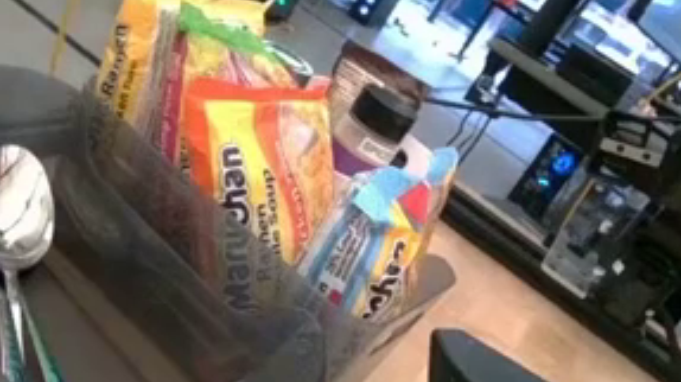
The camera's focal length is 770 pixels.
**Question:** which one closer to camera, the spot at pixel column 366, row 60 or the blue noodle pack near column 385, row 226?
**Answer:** The blue noodle pack near column 385, row 226

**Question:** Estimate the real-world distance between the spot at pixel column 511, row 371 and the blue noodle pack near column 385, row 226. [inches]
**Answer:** 9.7 inches

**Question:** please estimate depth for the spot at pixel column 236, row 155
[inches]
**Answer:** 14.1 inches

